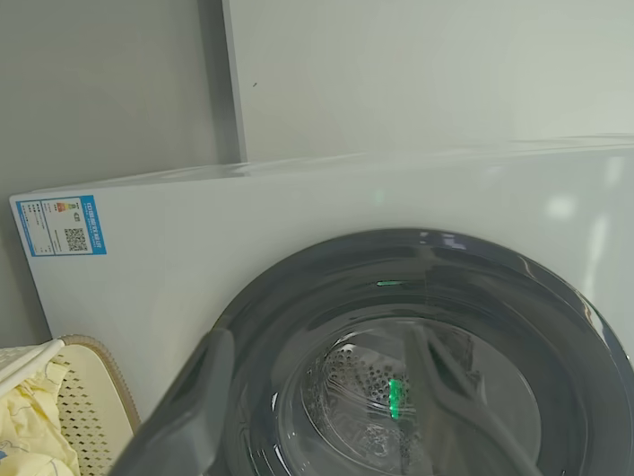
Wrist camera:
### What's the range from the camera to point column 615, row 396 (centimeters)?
approx. 34.3 cm

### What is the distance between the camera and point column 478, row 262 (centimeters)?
approx. 34.4 cm

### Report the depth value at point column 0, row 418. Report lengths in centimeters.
approx. 33.8 cm

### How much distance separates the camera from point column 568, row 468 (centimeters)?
approx. 36.6 cm

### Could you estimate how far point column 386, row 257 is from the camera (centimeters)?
approx. 35.0 cm

